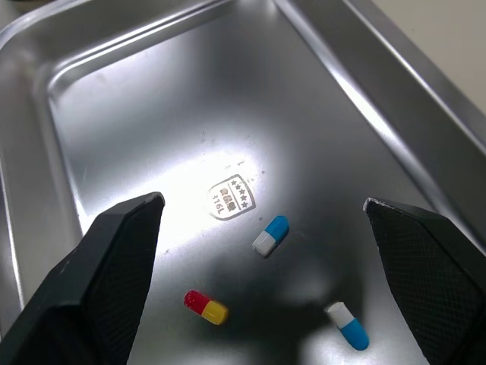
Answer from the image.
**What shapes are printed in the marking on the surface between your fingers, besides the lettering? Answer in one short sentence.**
The marking has a row of small stars inside a shield-like outline.

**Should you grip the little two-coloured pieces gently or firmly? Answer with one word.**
Gently

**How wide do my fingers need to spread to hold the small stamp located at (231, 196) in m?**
Approx. 0.023 m.

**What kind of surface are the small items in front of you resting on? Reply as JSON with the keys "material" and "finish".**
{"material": "metal", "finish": "shiny"}

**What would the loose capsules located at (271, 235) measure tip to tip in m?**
Approx. 0.020 m.

